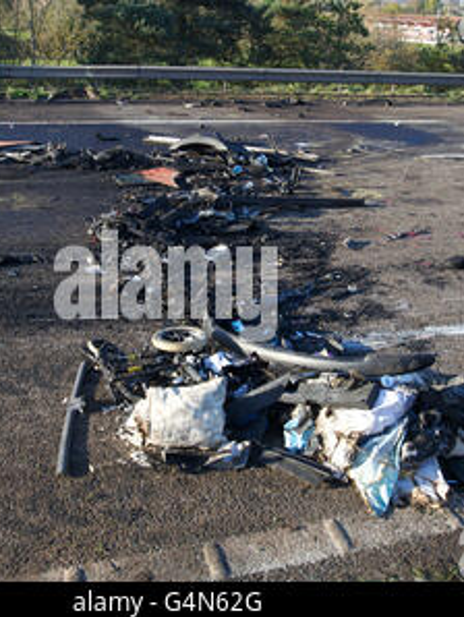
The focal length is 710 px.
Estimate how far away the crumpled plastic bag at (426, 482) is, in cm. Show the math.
Edges: (397, 488), (450, 488)
Real size ≈ 30.0 cm
Size in the image = 450 − 397 = 53 px
Depth = focal length × real size ÷ size in the image = 710 × 30.0 ÷ 53 = 401.9 cm
